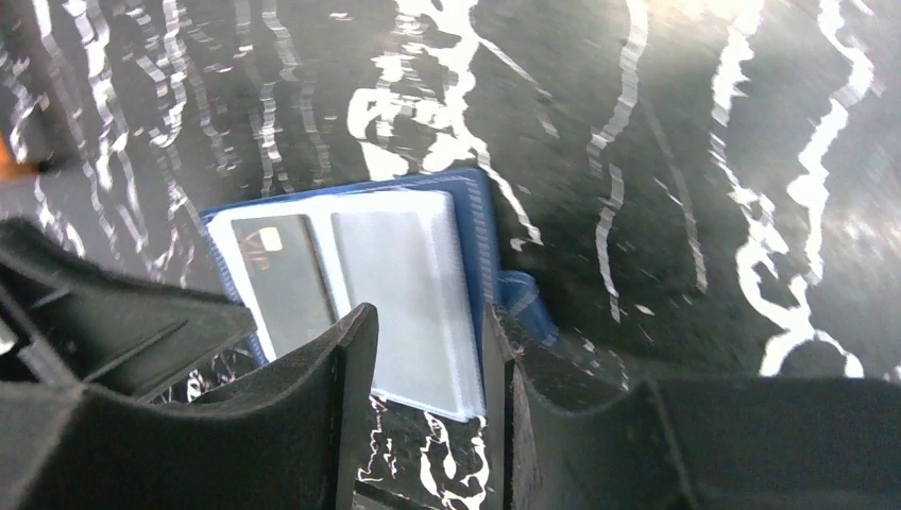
1. Say the robot moves its gripper 3 cm forward in the direction it's pointing. Would the fingertips end up past where they'd be level with the blue cover near (x=505, y=287)? Return a boolean.
true
2. With the blue cover near (x=505, y=287) as the reference, is the grey credit card marked VIP near (x=276, y=243) to its left or right in the image?
left
3. do the fingertips overshoot the grey credit card marked VIP near (x=276, y=243) when the gripper goes 20 cm forward? Return a boolean.
true
